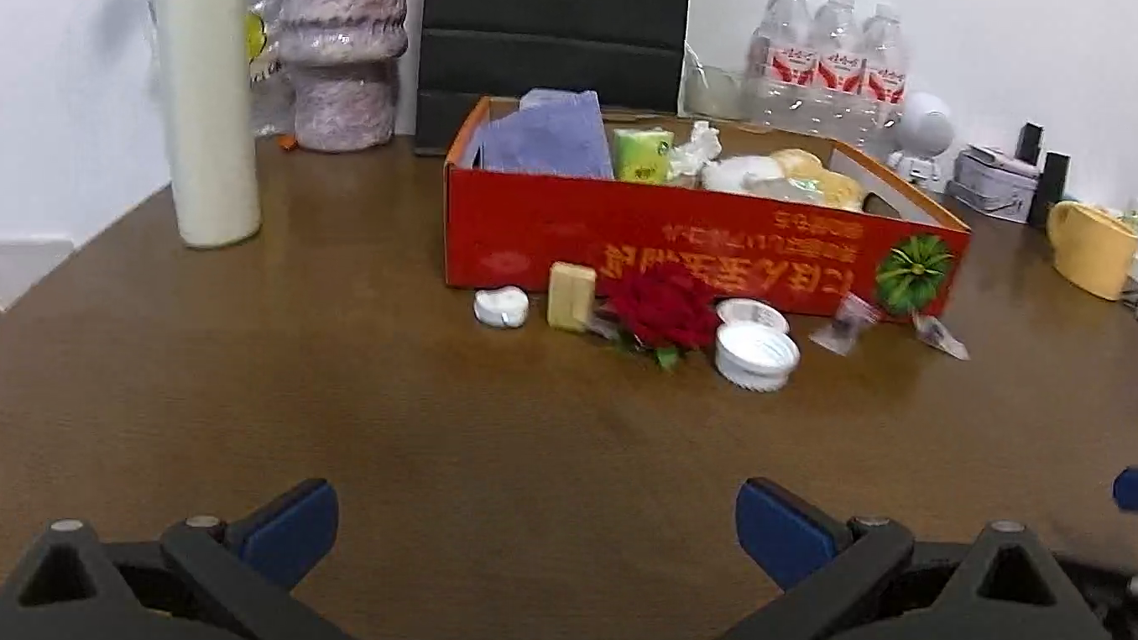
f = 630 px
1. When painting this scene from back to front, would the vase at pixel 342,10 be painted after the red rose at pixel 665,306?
No.
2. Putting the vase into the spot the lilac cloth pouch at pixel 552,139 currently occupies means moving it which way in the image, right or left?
Right.
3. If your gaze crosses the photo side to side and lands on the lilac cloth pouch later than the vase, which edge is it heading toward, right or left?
Right.
